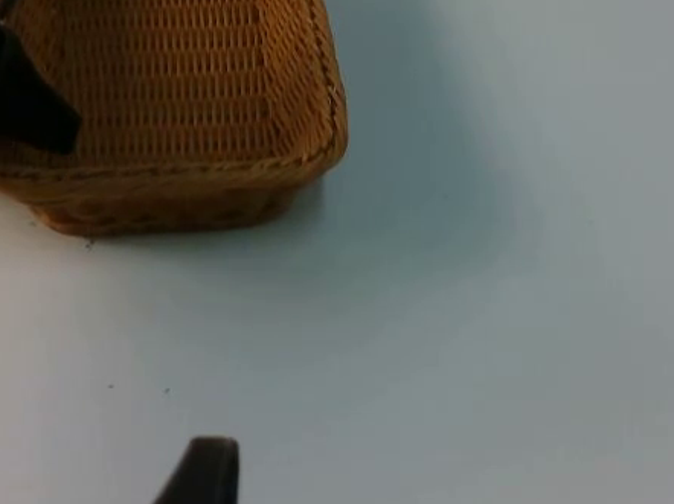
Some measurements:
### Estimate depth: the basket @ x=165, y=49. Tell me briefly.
61.2 cm or so.

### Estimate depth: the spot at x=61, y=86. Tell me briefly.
58.0 cm or so.

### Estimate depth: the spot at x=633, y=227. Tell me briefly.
53.7 cm or so.

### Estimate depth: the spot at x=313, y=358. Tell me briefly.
46.3 cm or so.

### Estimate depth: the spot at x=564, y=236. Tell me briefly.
52.9 cm or so.

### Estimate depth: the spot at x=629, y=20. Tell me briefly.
66.9 cm or so.

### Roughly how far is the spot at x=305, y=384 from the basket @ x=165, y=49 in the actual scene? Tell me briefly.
Somewhere around 27.4 cm.

